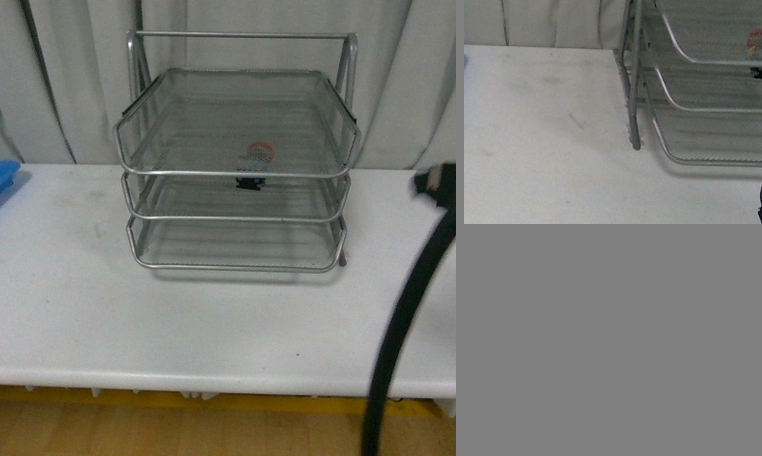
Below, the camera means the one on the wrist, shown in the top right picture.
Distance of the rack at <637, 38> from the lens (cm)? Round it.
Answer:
51 centimeters
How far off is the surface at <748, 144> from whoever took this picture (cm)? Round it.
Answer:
55 centimeters
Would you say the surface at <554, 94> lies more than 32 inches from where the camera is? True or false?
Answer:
false
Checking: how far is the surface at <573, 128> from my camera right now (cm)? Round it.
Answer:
54 centimeters
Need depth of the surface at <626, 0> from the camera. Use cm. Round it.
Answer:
65 centimeters
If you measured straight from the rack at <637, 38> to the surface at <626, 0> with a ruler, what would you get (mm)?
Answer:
168 millimeters
